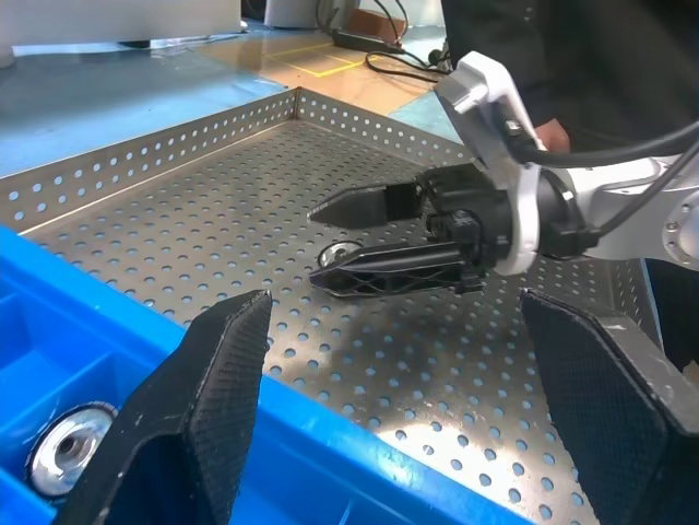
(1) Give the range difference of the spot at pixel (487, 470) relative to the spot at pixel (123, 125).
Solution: I'd say -0.223 meters.
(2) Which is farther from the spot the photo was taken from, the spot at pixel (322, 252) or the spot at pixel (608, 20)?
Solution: Probably the spot at pixel (608, 20).
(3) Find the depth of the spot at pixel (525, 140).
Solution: Depth: 0.183 meters.
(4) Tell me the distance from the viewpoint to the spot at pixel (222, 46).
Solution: I'd estimate 0.744 meters.
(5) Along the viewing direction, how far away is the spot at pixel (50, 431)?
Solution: I'd estimate 0.154 meters.
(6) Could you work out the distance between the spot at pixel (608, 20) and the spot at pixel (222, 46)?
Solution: I'd say 0.592 meters.
